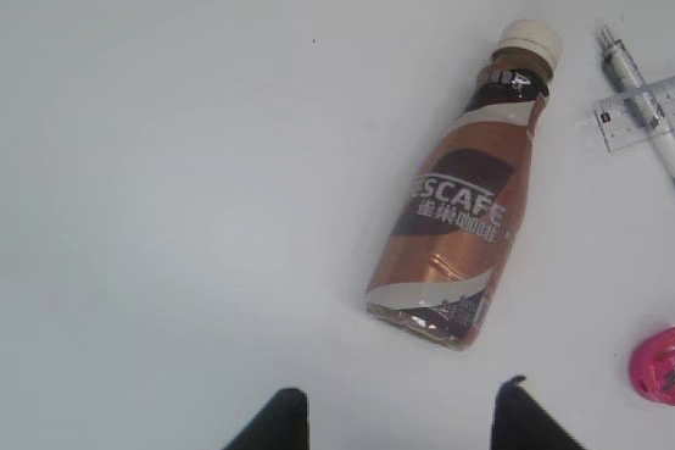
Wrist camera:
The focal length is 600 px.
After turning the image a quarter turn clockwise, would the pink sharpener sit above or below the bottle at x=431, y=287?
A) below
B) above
A
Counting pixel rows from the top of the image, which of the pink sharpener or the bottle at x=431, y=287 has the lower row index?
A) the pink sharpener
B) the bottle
B
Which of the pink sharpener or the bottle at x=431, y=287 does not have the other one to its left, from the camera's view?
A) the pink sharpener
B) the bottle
B
